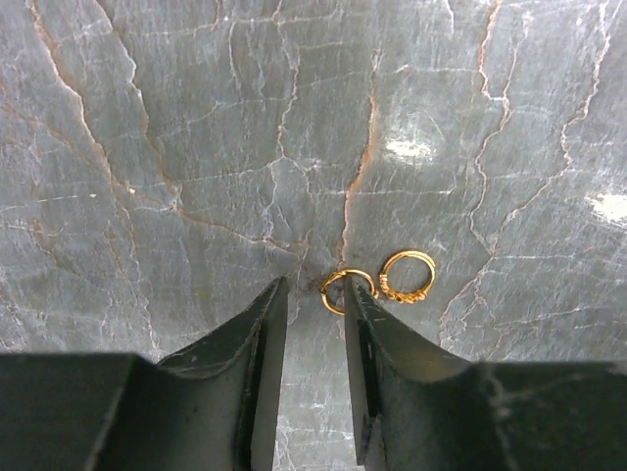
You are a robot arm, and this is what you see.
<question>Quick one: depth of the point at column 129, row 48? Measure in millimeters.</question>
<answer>About 116 mm from the camera.</answer>
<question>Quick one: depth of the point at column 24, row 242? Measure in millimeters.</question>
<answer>About 147 mm from the camera.</answer>
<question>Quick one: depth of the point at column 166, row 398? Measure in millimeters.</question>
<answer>About 42 mm from the camera.</answer>
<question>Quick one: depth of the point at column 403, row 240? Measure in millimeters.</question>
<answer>About 143 mm from the camera.</answer>
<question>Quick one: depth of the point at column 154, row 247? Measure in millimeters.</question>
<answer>About 146 mm from the camera.</answer>
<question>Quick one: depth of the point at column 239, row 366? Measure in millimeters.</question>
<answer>About 71 mm from the camera.</answer>
